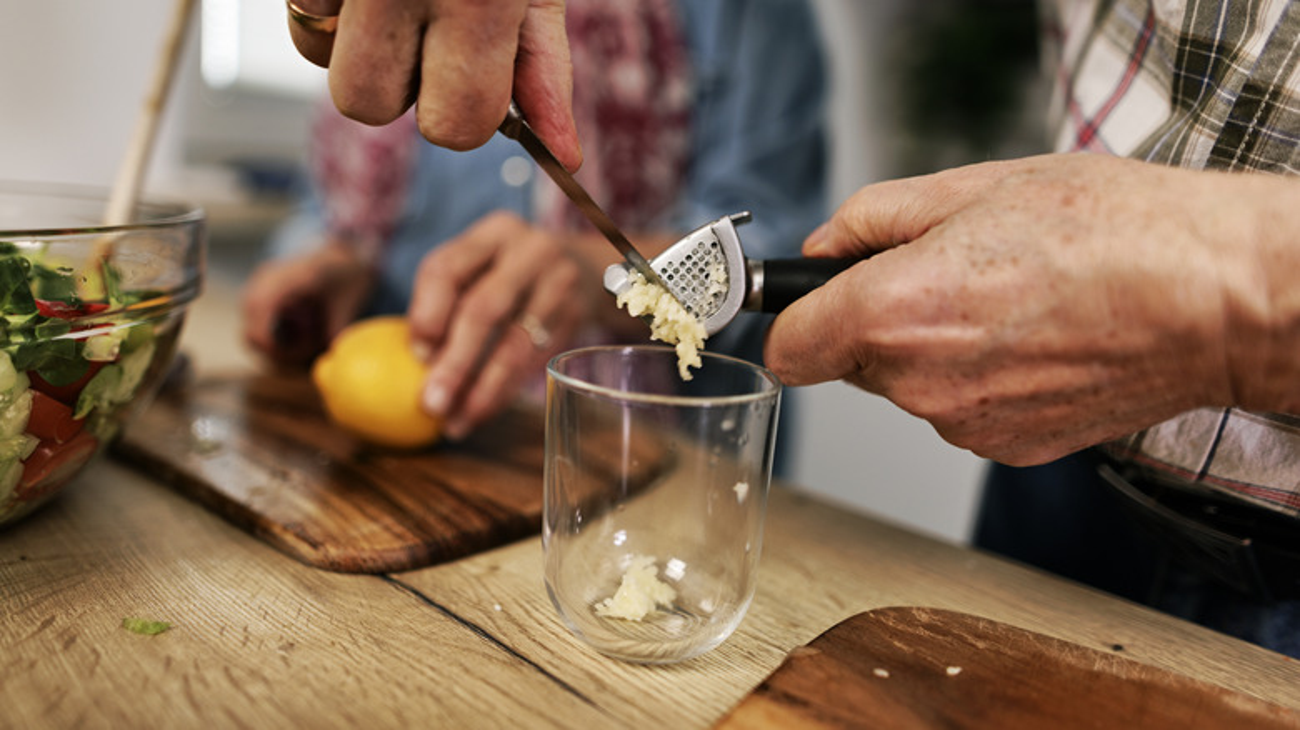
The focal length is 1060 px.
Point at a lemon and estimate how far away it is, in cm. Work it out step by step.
Pixel: (375, 384)
Edge pixels: (345, 327), (410, 447)
Apparent span = sqrt((410 - 345)^2 + (447 - 327)^2) = 136 px
Physical span: about 6.2 cm
Distance = focal length * physical span / apparent span = 1060 * 6.2 / 136 = 48.3 cm
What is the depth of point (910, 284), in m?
0.299
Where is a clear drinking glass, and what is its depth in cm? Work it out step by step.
Pixel: (655, 499)
Edge pixels: (645, 662), (662, 349)
Apparent span = sqrt((662 - 645)^2 + (662 - 349)^2) = 313 px
Physical span: about 9.5 cm
Distance = focal length * physical span / apparent span = 1060 * 9.5 / 313 = 32.2 cm
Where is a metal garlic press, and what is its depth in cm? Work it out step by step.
Pixel: (729, 275)
Edge pixels: (605, 272), (855, 262)
Apparent span = sqrt((855 - 605)^2 + (272 - 262)^2) = 250 px
Physical span: about 7.8 cm
Distance = focal length * physical span / apparent span = 1060 * 7.8 / 250 = 33.1 cm
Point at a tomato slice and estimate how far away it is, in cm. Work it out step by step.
Pixel: (54, 465)
Edge pixels: (15, 494), (94, 437)
Apparent span = sqrt((94 - 15)^2 + (494 - 437)^2) = 97 px
Physical span: about 3.3 cm
Distance = focal length * physical span / apparent span = 1060 * 3.3 / 97 = 36.1 cm
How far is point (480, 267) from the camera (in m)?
0.533
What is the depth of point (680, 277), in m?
0.334
